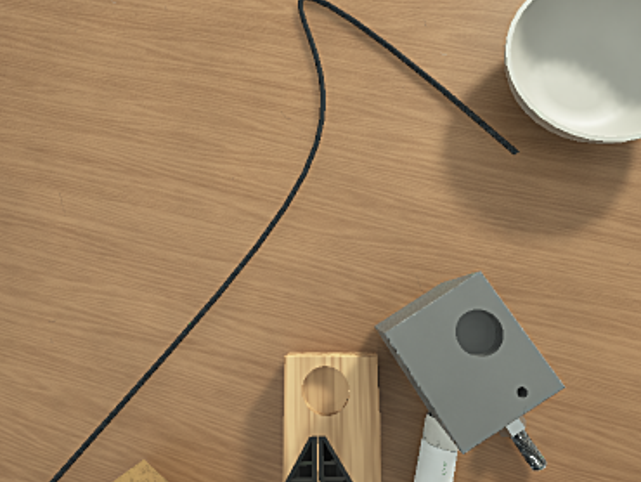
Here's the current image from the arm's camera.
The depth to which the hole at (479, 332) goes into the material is 0.9 centimeters.
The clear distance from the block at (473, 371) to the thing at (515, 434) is 2.4 centimeters.
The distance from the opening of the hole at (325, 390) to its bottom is 0.6 centimeters.
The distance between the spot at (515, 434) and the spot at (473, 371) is 8.7 centimeters.
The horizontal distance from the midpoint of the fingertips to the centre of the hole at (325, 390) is 1.1 centimeters.
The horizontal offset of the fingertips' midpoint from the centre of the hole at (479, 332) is 8.8 centimeters.
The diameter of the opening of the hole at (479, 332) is 2.1 centimeters.
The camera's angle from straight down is 11 deg.
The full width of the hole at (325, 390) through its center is 2.9 centimeters.
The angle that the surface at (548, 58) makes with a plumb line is 89 deg.
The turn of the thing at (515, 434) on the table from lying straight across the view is 57 deg.
